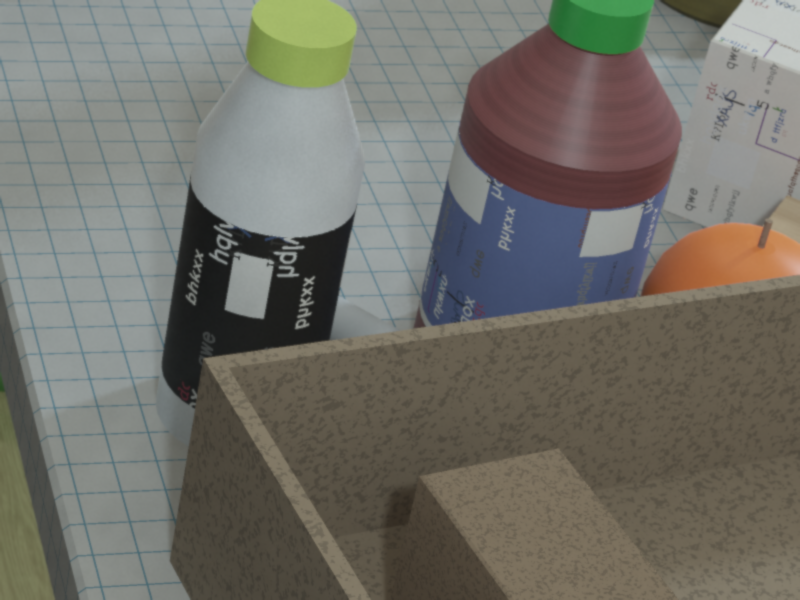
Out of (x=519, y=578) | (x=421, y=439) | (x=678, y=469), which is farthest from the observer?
(x=678, y=469)

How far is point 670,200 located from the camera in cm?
94.2

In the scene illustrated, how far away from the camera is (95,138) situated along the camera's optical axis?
36.14 inches

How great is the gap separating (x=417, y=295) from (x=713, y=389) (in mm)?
124

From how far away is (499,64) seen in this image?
79.4cm

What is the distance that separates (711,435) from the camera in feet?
2.66

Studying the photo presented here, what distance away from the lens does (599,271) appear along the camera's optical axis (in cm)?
79.9

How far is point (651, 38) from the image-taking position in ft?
3.45

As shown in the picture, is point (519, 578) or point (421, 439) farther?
point (421, 439)

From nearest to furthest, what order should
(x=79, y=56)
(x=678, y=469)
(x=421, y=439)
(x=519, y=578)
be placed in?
(x=519, y=578), (x=421, y=439), (x=678, y=469), (x=79, y=56)

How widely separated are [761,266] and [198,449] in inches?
8.15

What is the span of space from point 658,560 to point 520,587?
0.380 feet

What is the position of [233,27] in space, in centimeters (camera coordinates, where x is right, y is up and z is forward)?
(-6.5, 10.6, 99.8)

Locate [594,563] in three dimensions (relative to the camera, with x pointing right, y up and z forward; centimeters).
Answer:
(5.2, -7.1, 68.7)

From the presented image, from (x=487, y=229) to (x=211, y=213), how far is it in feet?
0.32

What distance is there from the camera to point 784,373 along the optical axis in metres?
0.81

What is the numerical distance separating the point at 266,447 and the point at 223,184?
0.308 ft

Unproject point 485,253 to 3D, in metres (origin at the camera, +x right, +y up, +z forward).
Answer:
(0.027, 0.015, 0.800)

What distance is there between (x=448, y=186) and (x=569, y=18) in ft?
0.24

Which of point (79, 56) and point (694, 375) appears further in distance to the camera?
point (79, 56)

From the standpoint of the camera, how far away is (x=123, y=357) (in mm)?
819

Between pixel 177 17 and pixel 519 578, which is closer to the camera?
pixel 519 578

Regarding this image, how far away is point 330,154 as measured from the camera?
28.85 inches
